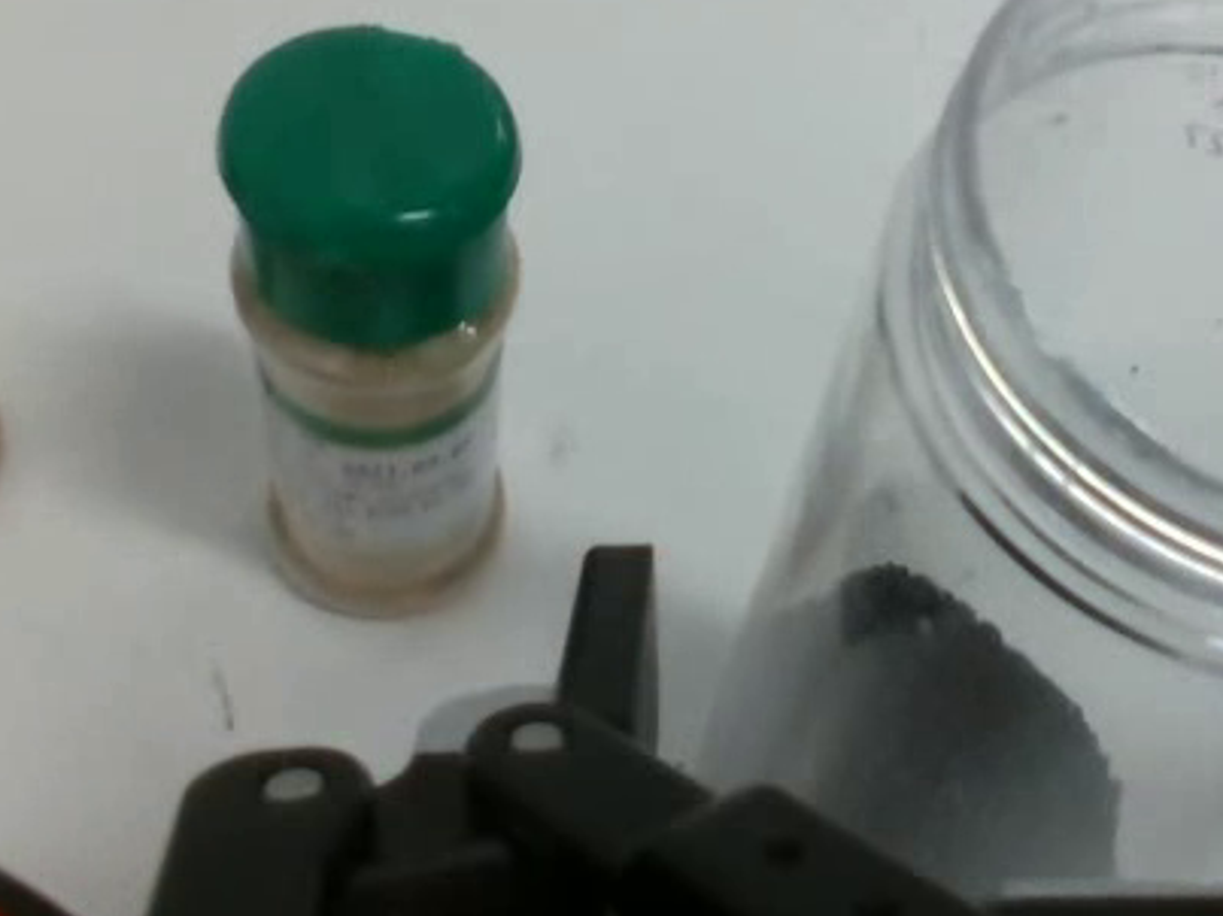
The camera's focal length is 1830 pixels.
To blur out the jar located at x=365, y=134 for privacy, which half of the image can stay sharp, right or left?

right

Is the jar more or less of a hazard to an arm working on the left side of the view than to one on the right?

more

